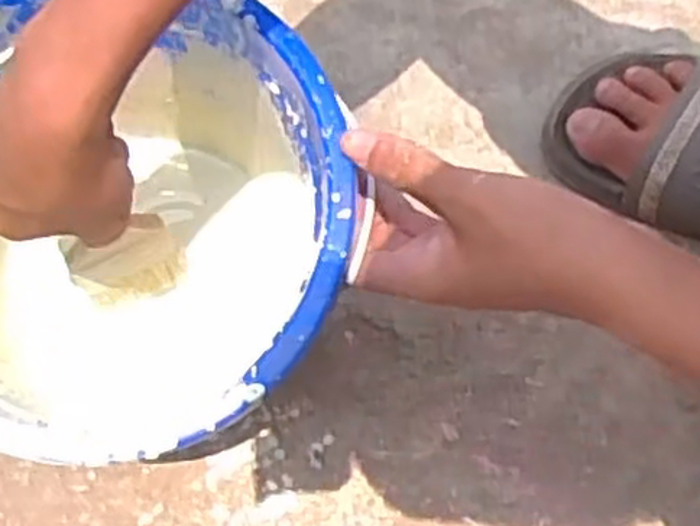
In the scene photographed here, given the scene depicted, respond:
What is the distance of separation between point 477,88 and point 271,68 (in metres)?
0.229

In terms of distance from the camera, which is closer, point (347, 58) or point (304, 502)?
point (304, 502)

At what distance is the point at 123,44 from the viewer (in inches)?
13.89

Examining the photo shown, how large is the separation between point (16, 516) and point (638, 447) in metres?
0.384

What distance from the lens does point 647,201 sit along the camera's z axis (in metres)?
0.619

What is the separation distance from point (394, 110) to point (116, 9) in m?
0.324

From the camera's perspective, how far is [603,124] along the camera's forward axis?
2.094 feet

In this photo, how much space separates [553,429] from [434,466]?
7.7 centimetres

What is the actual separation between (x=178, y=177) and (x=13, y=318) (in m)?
0.139

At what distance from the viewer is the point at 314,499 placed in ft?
1.955

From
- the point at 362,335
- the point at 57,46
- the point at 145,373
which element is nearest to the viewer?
the point at 57,46

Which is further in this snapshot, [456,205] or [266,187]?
[266,187]

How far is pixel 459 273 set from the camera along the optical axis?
407mm

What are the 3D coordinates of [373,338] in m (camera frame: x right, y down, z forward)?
(0.015, 0.049, 0.629)

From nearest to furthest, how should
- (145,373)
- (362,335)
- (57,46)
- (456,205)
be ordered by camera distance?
(57,46) → (456,205) → (145,373) → (362,335)

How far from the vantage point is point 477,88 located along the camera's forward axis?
663mm

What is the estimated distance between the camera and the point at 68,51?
0.352m

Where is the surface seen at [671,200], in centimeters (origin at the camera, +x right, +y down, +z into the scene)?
(19.6, -3.8, 61.6)

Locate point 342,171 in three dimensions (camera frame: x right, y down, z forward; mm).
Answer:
(-4, -40, 433)

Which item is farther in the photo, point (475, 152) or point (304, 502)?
point (475, 152)

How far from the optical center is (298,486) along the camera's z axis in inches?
23.53

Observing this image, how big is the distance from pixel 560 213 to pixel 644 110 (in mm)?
275

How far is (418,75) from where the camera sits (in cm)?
65.9
